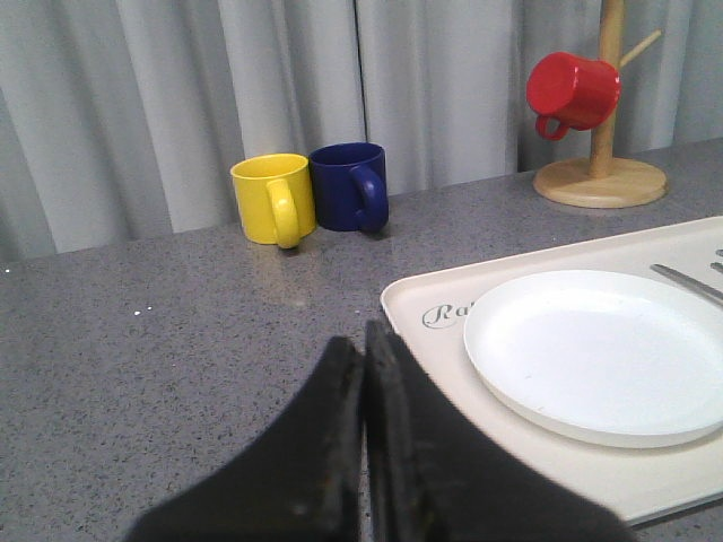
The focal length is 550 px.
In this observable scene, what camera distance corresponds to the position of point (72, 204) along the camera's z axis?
65.6 cm

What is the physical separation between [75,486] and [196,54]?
46.8 centimetres

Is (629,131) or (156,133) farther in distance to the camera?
(629,131)

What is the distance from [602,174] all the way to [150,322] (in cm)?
53.1

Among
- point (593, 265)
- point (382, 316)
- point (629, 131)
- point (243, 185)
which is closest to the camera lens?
point (382, 316)

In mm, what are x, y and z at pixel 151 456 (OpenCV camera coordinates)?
(-135, 136, 359)

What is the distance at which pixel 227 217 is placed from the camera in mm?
709

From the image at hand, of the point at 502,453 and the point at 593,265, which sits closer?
the point at 502,453

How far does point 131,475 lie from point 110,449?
0.034m

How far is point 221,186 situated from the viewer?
0.695 metres

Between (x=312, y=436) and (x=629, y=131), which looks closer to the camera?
(x=312, y=436)

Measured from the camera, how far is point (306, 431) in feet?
0.258

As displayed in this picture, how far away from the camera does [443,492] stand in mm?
63

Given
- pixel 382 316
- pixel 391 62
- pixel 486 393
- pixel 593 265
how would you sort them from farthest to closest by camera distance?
pixel 391 62 → pixel 593 265 → pixel 382 316 → pixel 486 393

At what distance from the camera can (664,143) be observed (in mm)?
781

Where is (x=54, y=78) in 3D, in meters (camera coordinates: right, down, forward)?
(-0.331, -0.180, 0.601)

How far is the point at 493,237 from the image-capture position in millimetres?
587

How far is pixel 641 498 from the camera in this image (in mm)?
293

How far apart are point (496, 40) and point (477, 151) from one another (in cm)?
13.8

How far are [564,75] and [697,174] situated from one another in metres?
0.248

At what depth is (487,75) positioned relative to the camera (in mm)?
683

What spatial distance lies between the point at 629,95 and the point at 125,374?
2.293ft

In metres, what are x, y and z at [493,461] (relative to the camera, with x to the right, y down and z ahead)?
(0.016, 0.027, 0.070)
